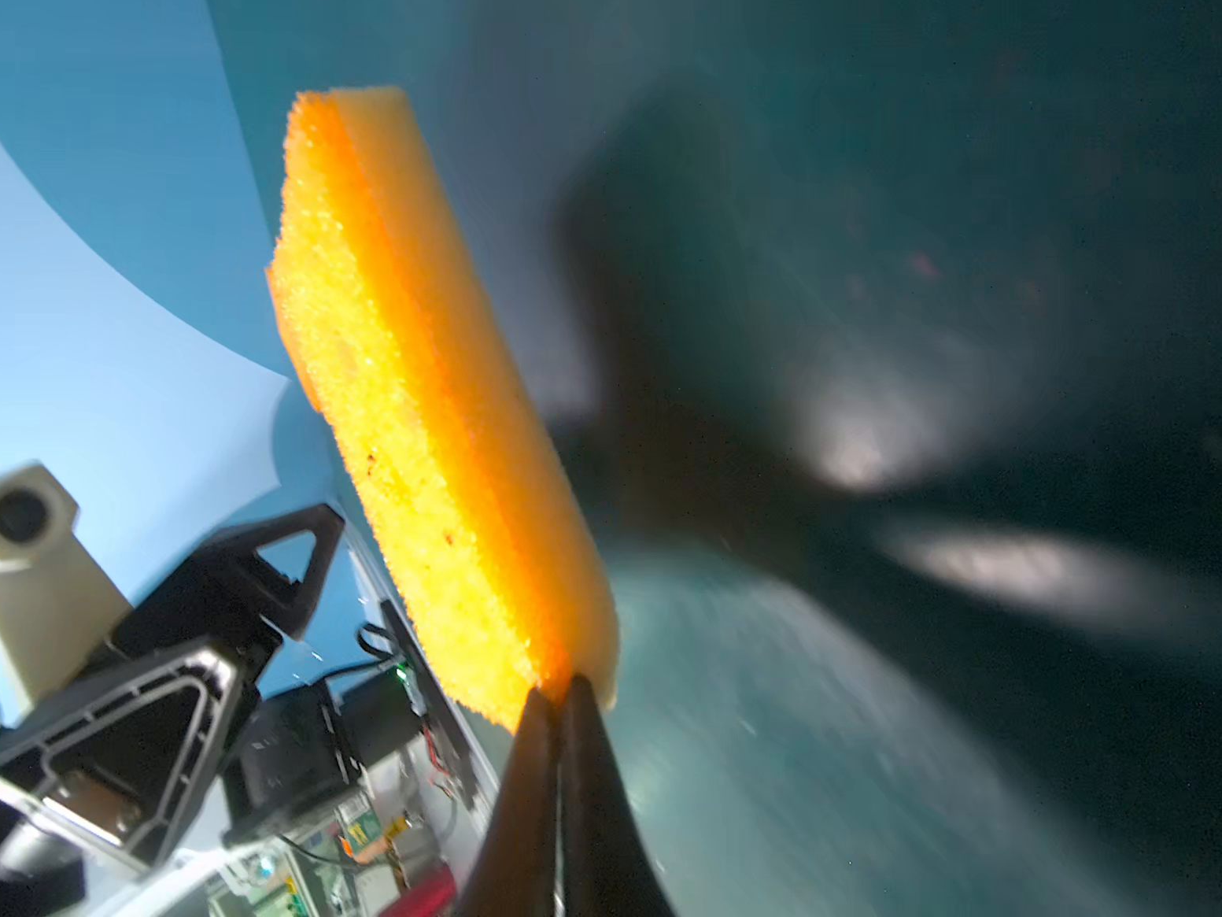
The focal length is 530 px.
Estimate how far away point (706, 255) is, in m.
0.089
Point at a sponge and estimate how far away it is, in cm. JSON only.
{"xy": [394, 341], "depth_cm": 9.2}
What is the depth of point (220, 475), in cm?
64.1
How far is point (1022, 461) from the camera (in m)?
0.060
